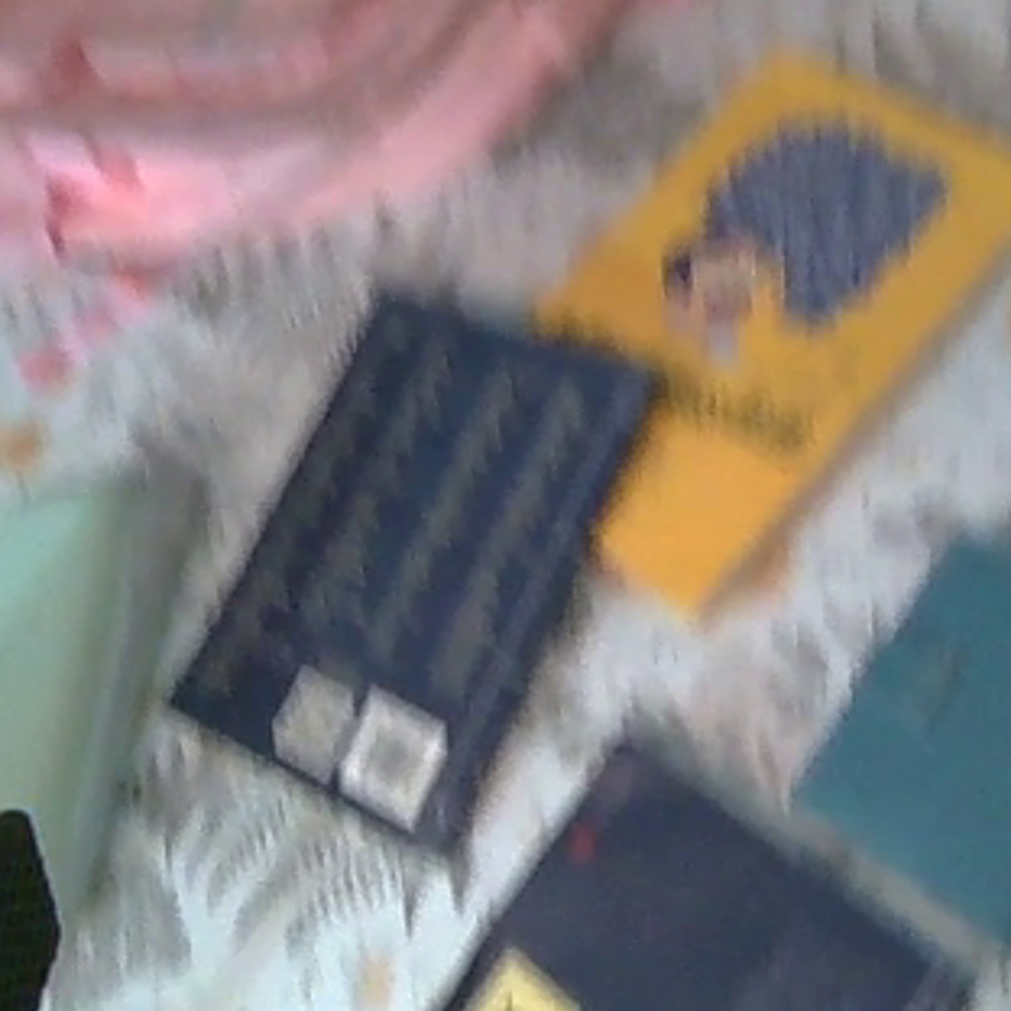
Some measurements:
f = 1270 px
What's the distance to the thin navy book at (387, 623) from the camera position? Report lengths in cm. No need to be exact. I'd estimate 45 cm.
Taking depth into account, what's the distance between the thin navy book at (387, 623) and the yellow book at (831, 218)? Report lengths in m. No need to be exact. Roughly 0.22 m in a straight line.
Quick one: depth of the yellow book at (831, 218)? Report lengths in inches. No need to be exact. Looks like 19 in.
